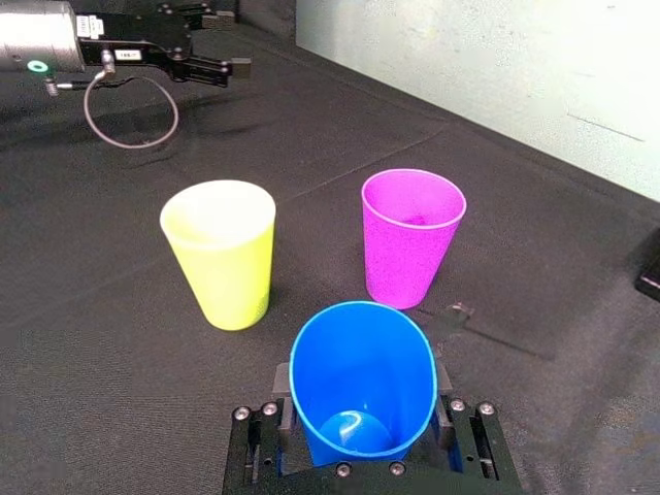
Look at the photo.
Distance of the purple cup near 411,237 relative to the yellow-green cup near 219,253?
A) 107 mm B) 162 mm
A)
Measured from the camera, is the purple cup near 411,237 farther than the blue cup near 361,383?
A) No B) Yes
B)
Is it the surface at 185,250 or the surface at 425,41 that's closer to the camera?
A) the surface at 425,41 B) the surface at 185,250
B)
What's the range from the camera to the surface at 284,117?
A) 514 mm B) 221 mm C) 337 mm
A)
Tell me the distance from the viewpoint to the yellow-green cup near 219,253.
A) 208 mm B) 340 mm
A)
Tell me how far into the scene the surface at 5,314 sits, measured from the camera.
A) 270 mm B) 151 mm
A)
